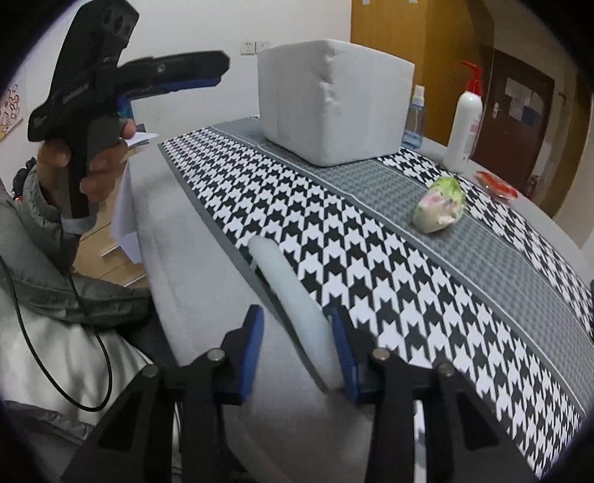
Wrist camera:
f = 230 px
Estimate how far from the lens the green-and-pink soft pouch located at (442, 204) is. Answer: 0.169 m or so.
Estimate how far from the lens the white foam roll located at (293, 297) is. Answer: 0.129 m or so.
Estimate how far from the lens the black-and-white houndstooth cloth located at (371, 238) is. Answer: 0.179 m or so.
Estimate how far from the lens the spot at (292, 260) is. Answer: 0.162 m or so.
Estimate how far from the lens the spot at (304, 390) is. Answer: 0.100 m or so.
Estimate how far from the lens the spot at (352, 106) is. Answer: 0.221 m or so.
